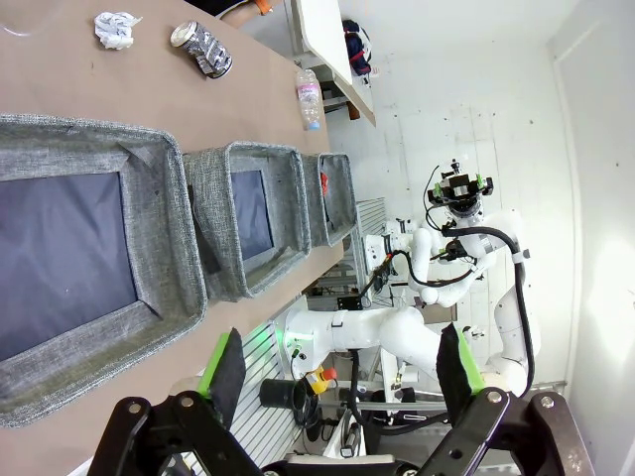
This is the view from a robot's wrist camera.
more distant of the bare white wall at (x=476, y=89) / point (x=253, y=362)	The bare white wall at (x=476, y=89)
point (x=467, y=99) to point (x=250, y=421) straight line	345 cm
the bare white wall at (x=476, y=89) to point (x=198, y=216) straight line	352 cm
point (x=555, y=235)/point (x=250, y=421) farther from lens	Point (x=555, y=235)
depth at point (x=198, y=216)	46 cm
